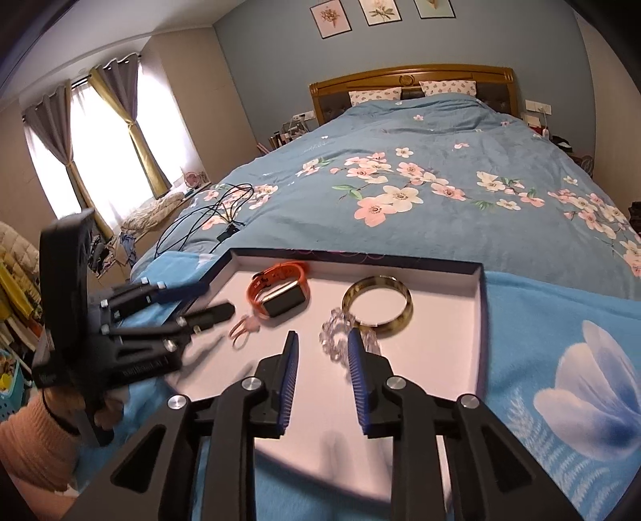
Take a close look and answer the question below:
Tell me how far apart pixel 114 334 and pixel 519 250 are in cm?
49.7

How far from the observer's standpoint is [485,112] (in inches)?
41.26

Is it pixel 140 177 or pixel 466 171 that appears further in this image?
pixel 140 177

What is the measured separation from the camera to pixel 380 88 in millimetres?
1522

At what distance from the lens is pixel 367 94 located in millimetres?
1546

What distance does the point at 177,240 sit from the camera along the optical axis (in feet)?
2.561

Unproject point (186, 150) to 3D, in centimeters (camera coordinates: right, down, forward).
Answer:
(-139.7, -130.9, 201.6)

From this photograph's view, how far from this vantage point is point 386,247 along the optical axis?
1.287ft

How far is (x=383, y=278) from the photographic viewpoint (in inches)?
9.01

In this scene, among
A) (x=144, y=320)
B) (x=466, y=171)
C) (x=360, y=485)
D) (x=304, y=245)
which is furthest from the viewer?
(x=466, y=171)

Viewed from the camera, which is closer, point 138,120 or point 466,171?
point 466,171

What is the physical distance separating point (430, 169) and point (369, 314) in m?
0.598

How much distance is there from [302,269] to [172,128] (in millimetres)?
2680

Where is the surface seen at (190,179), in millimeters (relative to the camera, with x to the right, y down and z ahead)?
(-1386, -1037, 2183)

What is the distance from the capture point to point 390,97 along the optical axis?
4.820 feet

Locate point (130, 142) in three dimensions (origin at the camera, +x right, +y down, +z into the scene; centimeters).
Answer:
(-191.3, -134.4, 160.8)

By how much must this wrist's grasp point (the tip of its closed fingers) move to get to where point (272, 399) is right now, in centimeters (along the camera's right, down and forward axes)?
(-1.8, 0.4, -5.5)

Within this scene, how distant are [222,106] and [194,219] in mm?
2124

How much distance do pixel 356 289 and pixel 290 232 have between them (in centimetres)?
29.1

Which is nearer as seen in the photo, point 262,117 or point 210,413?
point 210,413

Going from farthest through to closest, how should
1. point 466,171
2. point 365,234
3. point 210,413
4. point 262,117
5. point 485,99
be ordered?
point 262,117 → point 485,99 → point 466,171 → point 365,234 → point 210,413

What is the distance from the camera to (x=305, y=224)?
484 millimetres

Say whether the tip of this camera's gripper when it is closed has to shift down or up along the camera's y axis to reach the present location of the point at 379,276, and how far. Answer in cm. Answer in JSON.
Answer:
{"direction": "up", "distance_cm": 3.8}

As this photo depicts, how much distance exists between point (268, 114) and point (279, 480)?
2.947 m

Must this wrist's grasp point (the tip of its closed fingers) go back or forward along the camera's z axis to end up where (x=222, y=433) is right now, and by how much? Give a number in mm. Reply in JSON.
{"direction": "back", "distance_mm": 75}

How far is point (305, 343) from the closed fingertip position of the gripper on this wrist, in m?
0.084

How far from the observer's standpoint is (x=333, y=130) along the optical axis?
137.9 centimetres
